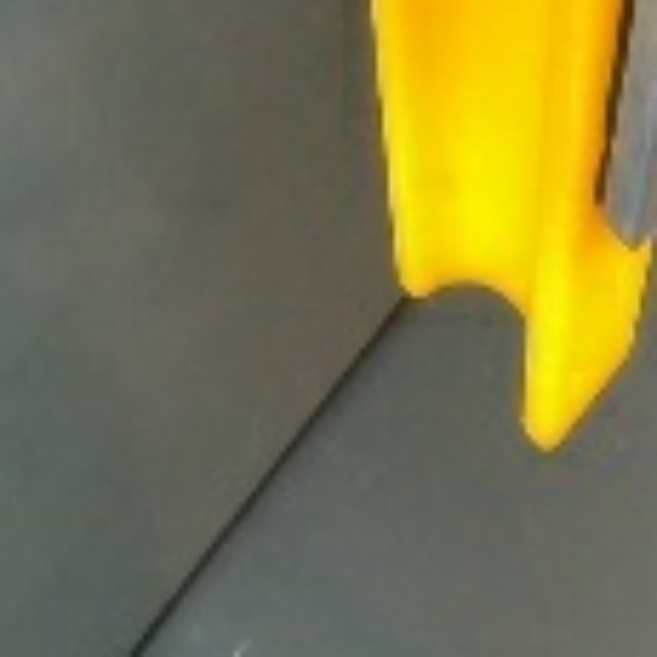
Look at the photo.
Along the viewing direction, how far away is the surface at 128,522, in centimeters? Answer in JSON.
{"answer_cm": 34.4}
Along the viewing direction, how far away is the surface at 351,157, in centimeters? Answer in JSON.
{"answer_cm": 37.3}
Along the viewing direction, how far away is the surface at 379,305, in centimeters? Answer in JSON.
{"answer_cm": 38.3}
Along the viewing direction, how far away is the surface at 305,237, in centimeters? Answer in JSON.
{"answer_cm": 36.7}
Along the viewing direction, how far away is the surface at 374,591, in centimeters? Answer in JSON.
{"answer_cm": 34.7}
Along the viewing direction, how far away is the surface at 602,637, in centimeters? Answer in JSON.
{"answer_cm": 32.4}
